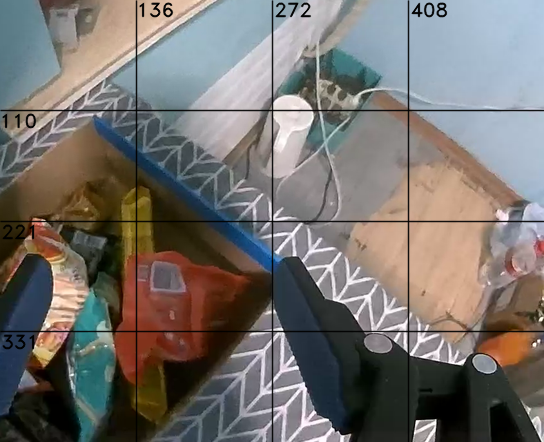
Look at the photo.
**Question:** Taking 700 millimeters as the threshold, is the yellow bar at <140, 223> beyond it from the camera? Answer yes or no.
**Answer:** no

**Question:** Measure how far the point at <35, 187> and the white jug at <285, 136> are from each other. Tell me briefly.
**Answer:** The 3D distance between the point at <35, 187> and the white jug at <285, 136> comes to 793 millimeters.

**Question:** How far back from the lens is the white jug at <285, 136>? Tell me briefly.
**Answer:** From the viewpoint of this photo, the white jug at <285, 136> is 1041 millimeters away.

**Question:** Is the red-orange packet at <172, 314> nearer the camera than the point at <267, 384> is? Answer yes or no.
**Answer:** yes

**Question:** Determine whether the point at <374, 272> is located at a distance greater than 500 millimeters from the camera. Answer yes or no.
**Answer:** yes

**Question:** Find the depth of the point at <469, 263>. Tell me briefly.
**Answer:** The point at <469, 263> is at a depth of 1281 millimeters.

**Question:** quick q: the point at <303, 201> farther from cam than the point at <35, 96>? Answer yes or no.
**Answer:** yes

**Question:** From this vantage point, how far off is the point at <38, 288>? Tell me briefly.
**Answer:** Measured from the camera, the point at <38, 288> is 95 millimeters away.

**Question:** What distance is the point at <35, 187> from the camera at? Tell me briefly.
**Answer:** The point at <35, 187> appears at a camera distance of 312 millimeters.

